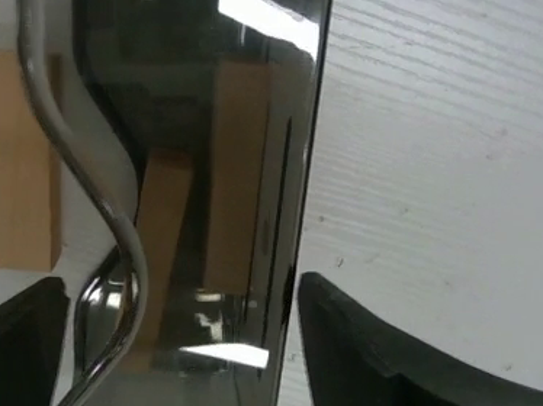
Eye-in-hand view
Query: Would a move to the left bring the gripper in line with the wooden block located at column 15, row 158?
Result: yes
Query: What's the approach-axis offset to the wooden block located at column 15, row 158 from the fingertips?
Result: The along-axis distance from the fingertips to the wooden block located at column 15, row 158 works out to 2.2 in.
